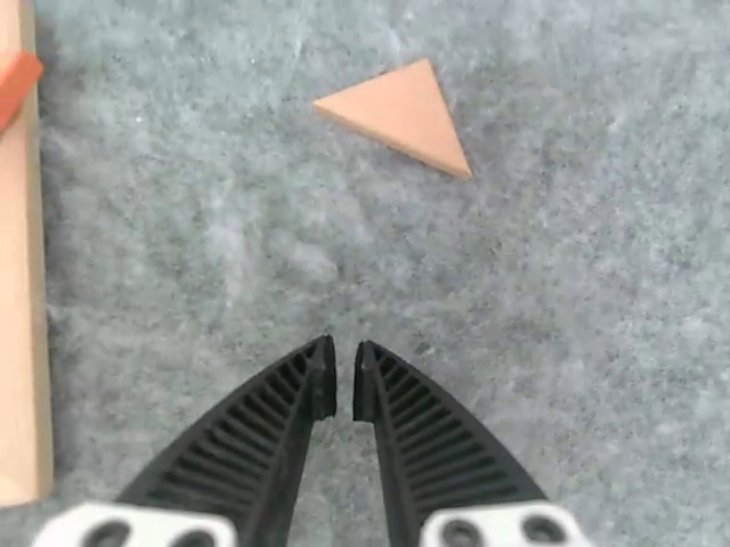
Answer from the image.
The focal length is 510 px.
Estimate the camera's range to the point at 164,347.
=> 13 centimetres
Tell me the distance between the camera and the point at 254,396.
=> 11 centimetres
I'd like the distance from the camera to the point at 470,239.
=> 15 centimetres
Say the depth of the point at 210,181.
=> 14 centimetres
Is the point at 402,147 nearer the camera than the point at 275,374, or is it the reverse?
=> the point at 275,374
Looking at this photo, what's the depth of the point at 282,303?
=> 14 centimetres
